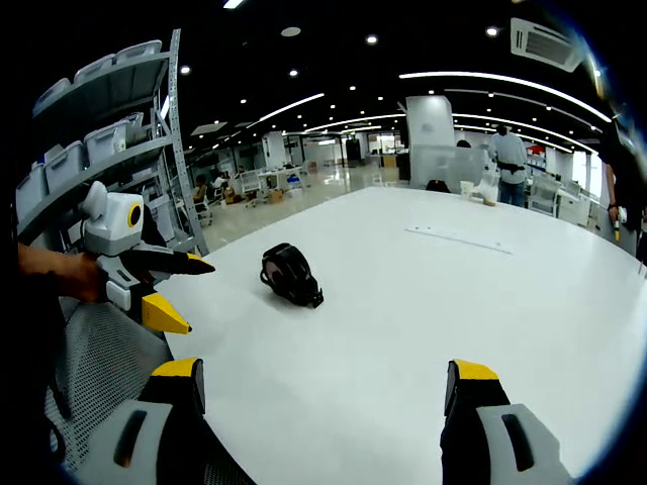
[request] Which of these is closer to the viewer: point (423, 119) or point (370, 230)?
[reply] Looking at point (423, 119) and point (370, 230), what sits nearer the lens is point (370, 230).
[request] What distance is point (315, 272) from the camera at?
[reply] Along the camera's viewing axis, point (315, 272) is 41.0 cm out.
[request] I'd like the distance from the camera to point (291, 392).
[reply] Point (291, 392) is at a depth of 19.4 cm.
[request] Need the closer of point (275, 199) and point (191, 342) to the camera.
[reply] Looking at point (275, 199) and point (191, 342), the camera sits closer to point (191, 342).
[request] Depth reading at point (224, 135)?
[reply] In this image, the depth of point (224, 135) is roughly 484.2 cm.
